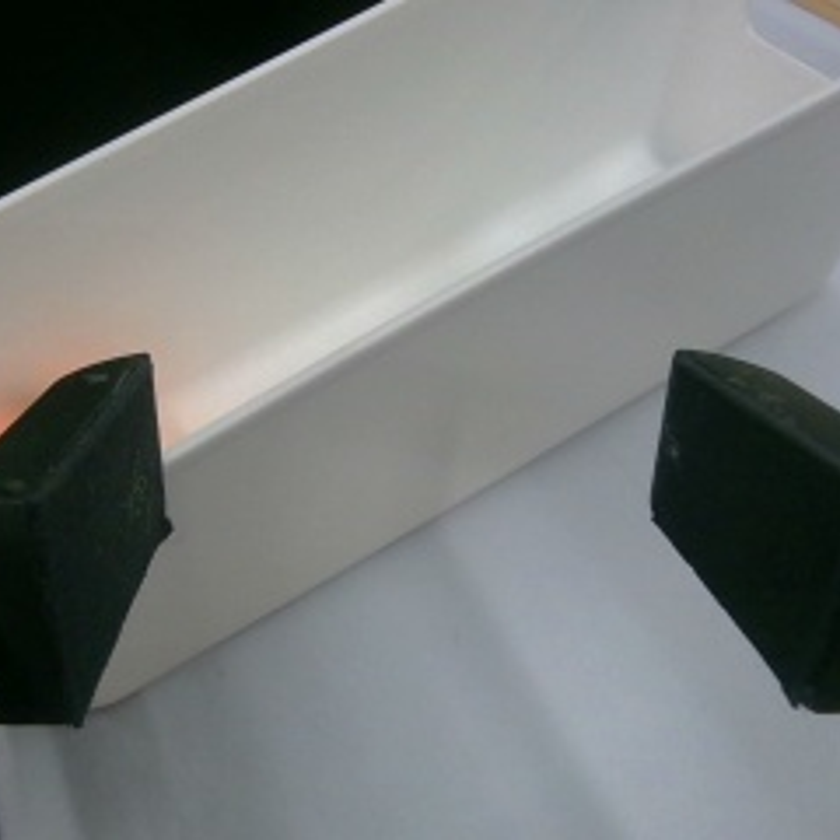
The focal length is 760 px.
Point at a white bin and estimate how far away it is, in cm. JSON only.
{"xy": [411, 246], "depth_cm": 26.3}
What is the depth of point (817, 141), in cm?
16.2
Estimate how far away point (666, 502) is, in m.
0.103
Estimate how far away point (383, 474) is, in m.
0.183
